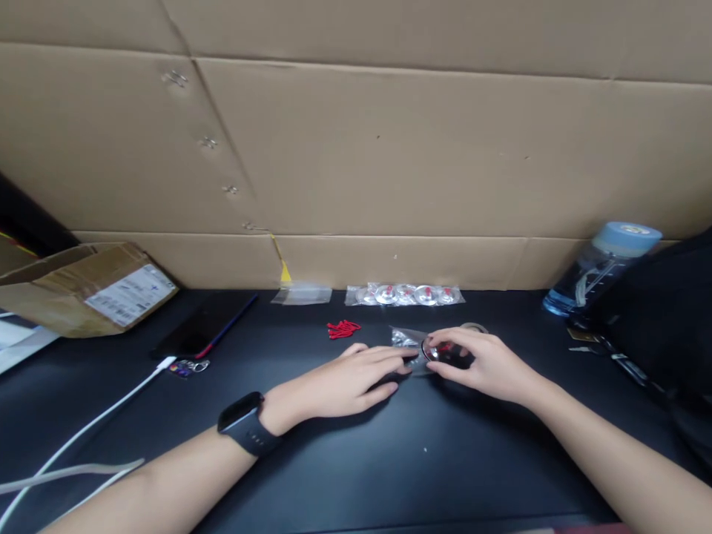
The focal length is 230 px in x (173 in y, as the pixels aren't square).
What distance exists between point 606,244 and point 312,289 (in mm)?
546

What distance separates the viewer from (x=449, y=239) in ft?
1.33

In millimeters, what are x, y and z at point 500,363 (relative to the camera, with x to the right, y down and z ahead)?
(161, 145, 235)

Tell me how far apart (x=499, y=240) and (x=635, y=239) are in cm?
19.3

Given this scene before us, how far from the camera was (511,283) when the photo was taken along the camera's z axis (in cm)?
46.2

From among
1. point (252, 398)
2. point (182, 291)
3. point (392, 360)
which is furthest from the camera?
point (182, 291)

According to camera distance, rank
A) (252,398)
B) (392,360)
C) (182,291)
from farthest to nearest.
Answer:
(182,291) → (392,360) → (252,398)

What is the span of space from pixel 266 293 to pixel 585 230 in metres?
0.65

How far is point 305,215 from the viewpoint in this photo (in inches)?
16.37

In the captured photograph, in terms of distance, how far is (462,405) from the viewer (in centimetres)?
30.3

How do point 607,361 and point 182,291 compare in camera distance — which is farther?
point 182,291

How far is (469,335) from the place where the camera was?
0.896 ft

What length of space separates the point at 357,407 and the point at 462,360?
157 mm

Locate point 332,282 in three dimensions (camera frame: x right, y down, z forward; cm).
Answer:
(-4.6, 4.4, 52.4)

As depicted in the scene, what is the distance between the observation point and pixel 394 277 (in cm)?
49.4

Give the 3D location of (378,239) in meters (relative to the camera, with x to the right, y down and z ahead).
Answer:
(0.042, -0.066, 0.428)

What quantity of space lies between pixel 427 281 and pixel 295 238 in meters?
0.28

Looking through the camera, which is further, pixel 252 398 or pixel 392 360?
pixel 392 360

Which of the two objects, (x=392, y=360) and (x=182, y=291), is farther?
(x=182, y=291)

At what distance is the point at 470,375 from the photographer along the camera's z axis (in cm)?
25.8

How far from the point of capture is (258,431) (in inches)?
10.00

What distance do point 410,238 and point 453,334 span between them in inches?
9.03

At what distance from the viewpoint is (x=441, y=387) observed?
319mm
